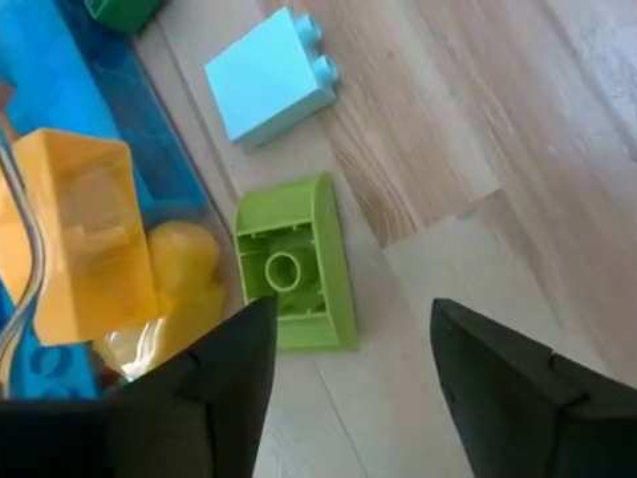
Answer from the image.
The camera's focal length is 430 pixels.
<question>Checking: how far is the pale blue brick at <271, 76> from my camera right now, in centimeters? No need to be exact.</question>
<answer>15 centimeters.</answer>
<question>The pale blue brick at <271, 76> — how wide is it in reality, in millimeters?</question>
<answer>43 millimeters.</answer>
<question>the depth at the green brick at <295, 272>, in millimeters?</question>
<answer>145 millimeters.</answer>
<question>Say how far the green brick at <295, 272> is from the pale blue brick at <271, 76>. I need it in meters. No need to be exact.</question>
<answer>0.07 meters.</answer>
